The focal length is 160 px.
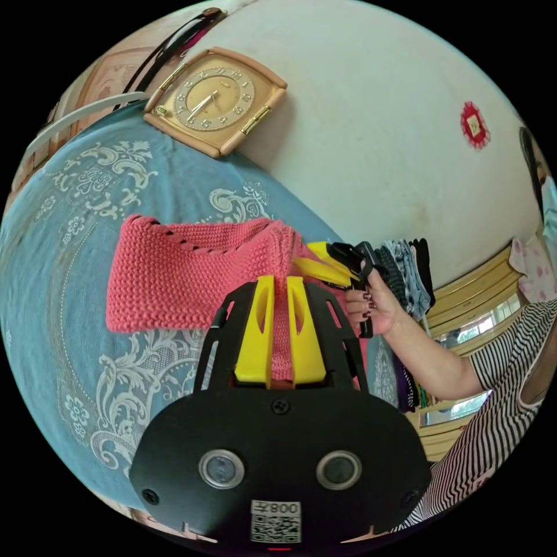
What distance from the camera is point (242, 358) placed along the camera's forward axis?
67mm

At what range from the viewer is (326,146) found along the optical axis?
53.4cm

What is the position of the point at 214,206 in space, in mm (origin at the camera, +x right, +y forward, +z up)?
(-171, 371, 196)

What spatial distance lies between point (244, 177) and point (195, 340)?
21.68 inches

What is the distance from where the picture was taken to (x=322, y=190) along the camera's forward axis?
2.329 ft

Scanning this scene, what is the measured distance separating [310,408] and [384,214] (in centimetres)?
104.4

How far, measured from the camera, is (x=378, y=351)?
70.2cm

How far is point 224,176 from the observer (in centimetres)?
44.1

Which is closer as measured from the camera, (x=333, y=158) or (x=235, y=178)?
(x=235, y=178)

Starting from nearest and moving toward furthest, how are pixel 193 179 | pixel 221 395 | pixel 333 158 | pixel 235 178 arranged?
pixel 221 395 → pixel 193 179 → pixel 235 178 → pixel 333 158

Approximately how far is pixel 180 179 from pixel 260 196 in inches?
10.89

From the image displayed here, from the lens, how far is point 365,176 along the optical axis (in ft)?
2.04

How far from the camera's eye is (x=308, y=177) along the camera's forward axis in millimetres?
662

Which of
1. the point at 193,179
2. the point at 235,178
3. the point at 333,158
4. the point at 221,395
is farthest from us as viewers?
the point at 333,158

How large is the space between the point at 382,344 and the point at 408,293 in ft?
1.05

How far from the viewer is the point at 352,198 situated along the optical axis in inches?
28.76

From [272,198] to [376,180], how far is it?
54.2 cm

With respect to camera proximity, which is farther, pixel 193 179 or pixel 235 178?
pixel 235 178

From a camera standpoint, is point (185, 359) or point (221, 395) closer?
point (221, 395)

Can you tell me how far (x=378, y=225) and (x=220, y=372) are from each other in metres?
1.07

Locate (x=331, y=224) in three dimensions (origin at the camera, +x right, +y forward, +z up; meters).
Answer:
(0.290, 0.870, 0.334)

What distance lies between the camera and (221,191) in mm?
409

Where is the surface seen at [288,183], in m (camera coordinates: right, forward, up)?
(0.034, 0.691, 0.475)
